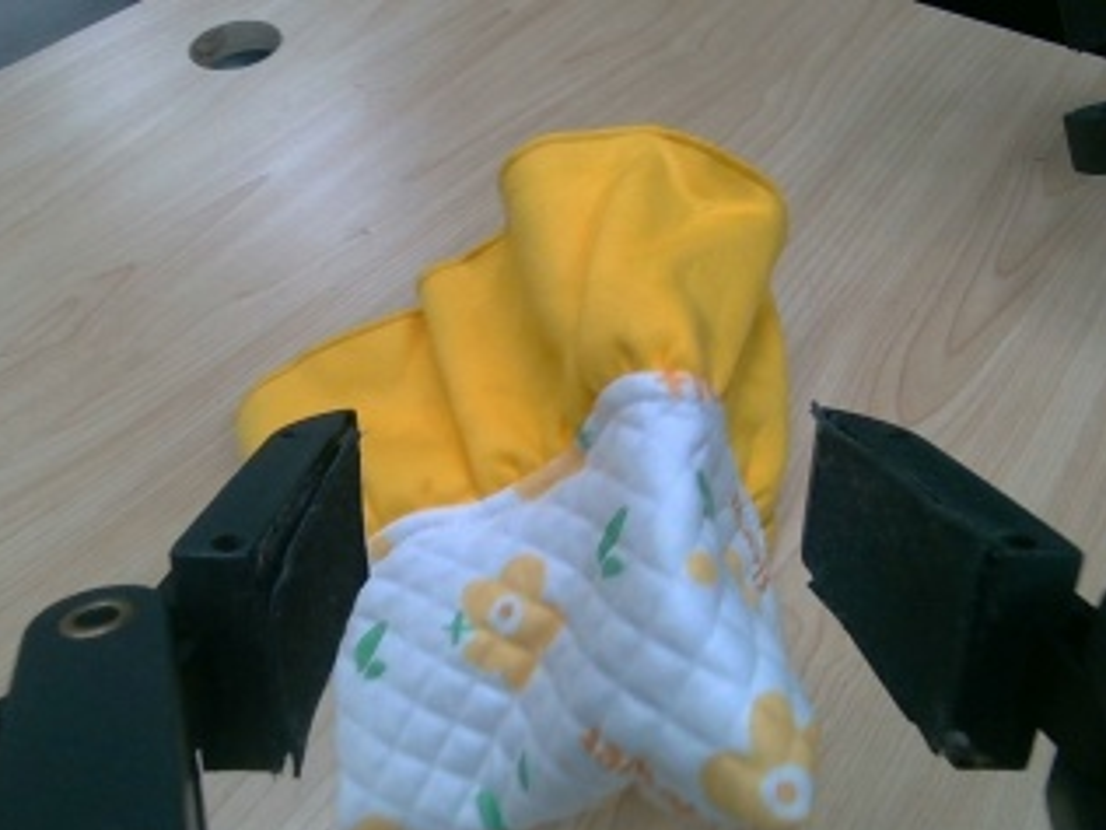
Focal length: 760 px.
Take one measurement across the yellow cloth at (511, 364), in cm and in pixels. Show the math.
Actual size ≈ 8.3 cm
Edges: (510, 160), (513, 482)
Size in the image = √((513 − 510)² + (482 − 160)²) = 322 px
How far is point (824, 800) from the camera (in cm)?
18.6
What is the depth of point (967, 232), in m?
0.300
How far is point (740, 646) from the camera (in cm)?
13.8
